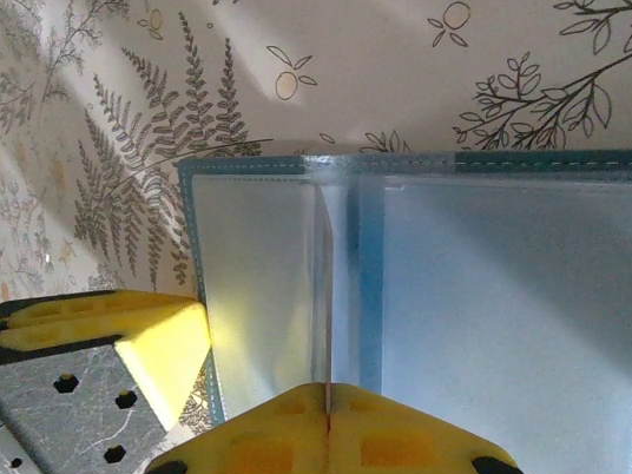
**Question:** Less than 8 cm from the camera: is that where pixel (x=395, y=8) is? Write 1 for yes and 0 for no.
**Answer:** 0

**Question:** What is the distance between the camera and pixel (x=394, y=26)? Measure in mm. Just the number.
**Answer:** 106

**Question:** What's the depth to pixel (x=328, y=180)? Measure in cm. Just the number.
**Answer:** 12.5

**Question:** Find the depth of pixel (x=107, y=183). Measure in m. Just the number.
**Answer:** 0.215

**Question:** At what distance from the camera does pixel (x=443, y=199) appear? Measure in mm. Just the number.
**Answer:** 103

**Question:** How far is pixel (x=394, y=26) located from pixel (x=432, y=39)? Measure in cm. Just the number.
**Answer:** 1.1

